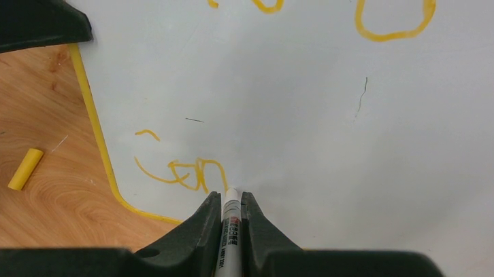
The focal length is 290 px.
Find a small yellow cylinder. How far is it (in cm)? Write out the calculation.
Pixel: (33, 155)
Edge pixels: (13, 189), (37, 149)
Apparent size = √((37 − 13)² + (189 − 149)²) = 47 px
Actual size ≈ 4.2 cm
Distance = focal length × actual size / apparent size = 290 × 4.2 / 47 = 25.9 cm
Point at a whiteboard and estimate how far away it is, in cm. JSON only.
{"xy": [343, 106], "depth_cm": 14.8}
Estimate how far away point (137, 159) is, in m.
0.20
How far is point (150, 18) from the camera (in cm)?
13.9
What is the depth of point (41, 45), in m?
0.15
